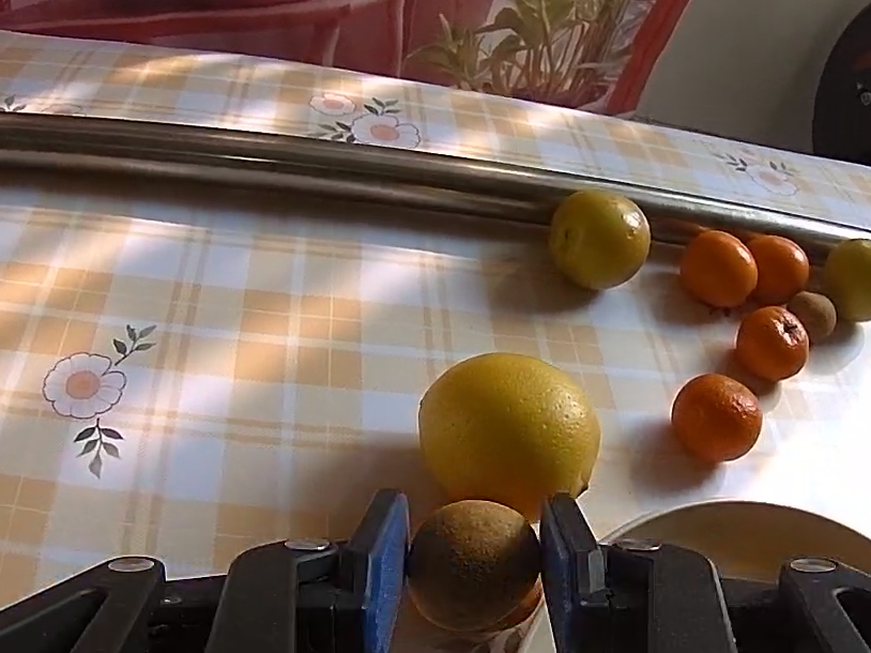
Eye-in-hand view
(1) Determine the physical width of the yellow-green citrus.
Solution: 1.9 in
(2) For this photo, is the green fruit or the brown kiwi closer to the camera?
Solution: the brown kiwi
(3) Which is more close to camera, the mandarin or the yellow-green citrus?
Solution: the mandarin
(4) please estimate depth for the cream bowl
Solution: 10.7 in
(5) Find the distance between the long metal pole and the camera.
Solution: 13.7 in
